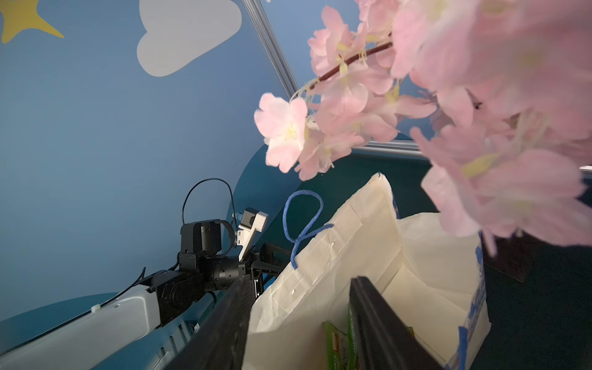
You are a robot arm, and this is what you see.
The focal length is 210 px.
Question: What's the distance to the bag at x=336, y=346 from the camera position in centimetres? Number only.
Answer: 32.5

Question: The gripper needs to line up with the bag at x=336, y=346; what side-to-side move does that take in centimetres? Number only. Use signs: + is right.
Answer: +6.4

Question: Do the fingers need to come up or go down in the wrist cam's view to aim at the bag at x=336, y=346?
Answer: down

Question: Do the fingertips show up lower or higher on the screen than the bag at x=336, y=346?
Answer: higher

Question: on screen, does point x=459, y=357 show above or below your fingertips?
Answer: below

